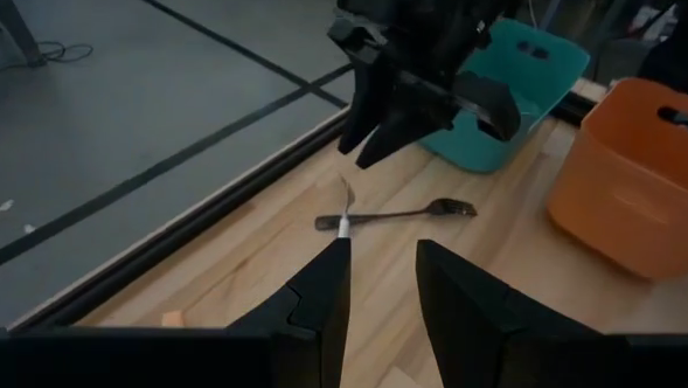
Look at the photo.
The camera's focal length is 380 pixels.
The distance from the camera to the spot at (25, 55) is 213.5 centimetres.
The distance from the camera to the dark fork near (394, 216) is 46.9 centimetres.
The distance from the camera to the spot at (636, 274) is 43.4 centimetres.
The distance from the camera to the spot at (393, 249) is 43.6 centimetres.
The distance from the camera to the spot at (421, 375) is 34.0 centimetres.
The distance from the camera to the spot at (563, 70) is 59.4 centimetres.
